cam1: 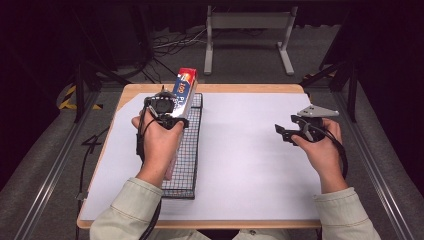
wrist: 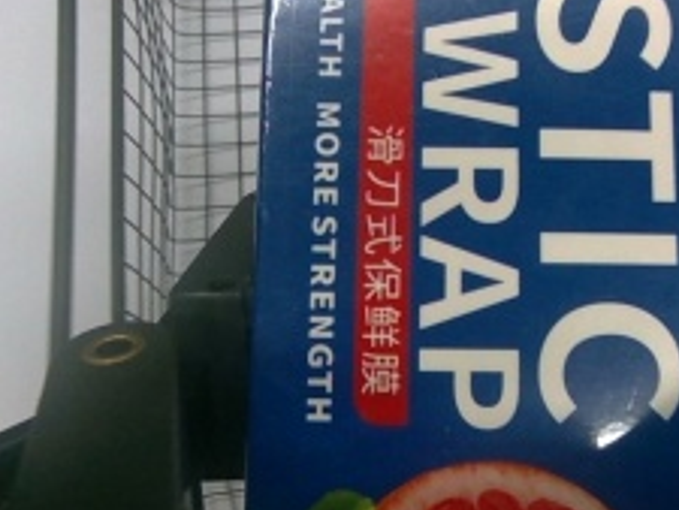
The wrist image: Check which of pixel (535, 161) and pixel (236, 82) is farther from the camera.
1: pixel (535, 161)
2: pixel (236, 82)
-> 2
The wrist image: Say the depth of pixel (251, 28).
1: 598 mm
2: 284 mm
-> 2
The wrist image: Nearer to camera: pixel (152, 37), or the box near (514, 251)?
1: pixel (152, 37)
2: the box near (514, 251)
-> 2
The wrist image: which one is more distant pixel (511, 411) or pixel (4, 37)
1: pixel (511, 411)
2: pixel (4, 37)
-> 2
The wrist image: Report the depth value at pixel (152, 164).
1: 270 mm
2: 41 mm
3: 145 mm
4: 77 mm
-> 1
